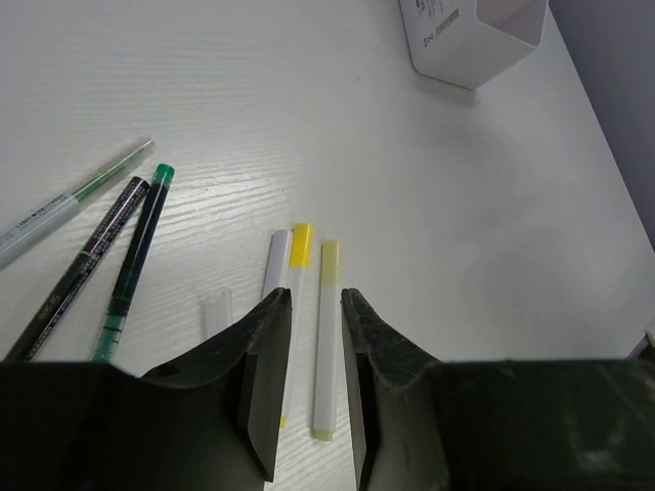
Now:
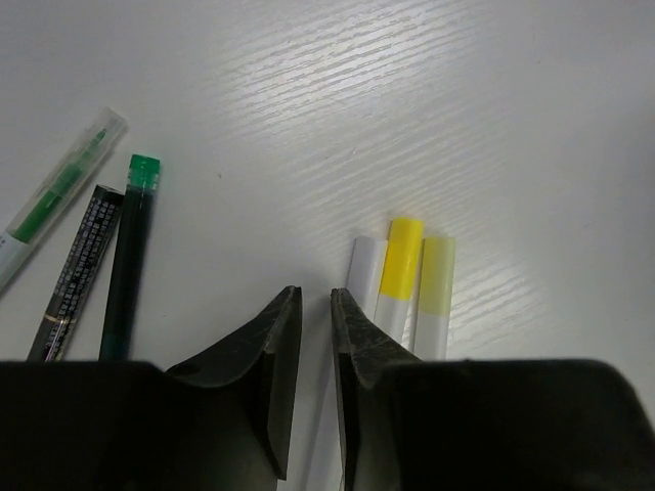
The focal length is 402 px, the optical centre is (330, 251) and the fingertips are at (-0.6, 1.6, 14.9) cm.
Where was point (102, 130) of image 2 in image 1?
[142, 148]
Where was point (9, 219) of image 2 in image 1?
[72, 184]
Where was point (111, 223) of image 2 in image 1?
[139, 199]
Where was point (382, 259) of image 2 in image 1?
[289, 245]
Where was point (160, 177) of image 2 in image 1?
[172, 179]
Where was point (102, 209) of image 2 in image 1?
[138, 190]
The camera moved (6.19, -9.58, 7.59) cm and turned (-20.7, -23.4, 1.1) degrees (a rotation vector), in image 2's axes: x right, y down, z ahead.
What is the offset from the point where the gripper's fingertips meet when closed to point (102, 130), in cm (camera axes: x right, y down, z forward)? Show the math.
In image 1: (142, 148)
Lens distortion: small
Corrected for the turn = (142, 148) rotated by (20.7, 23.4, -1.1) degrees = (301, -8)
Shift in x = 301 - 102 = 199 px
Pixels from centre = 301 - 330 = -29 px
Depth = (focal length * move right - pixels from centre * move ahead) / shift = (402 * 6.19 - (-29) * 7.59) / 199 = (2488.38 - (-220.11)) / 199 = 2708.49 / 199 = 13.6 cm
Right of the camera = (x - centre x) * depth / focal length = (102 - 330) * 13.6 / 402 = -7.7 cm
Down from the camera = (y - centre y) * depth / focal length = (130 - 251) * 13.6 / 402 = -4.1 cm
Offset = (right, down, depth) - fingertips = (-7.7, -4.1, 13.6) - (-0.6, 1.6, 14.9) = (-7.1, -5.7, -1.3) cm
Between the fingers? no
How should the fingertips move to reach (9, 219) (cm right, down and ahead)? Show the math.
In image 1: (72, 184)
Lens distortion: small
Corrected for the turn = (72, 184) rotated by (20.7, 23.4, -1.1) degrees = (246, 45)
Shift in x = 246 - 9 = 237 px
Pixels from centre = 246 - 330 = -84 px
Depth = (focal length * move right - pixels from centre * move ahead) / shift = (402 * 6.19 - (-84) * 7.59) / 237 = (2488.38 - (-637.56)) / 237 = 3125.94 / 237 = 13.2 cm
Right of the camera ≈ -10.7 cm
Down from the camera ≈ -1.1 cm
Offset = (right, down, depth) - fingertips = (-10.7, -1.1, 13.2) - (-0.6, 1.6, 14.9) = (-10.1, -2.7, -1.7) cm
Between the fingers? no
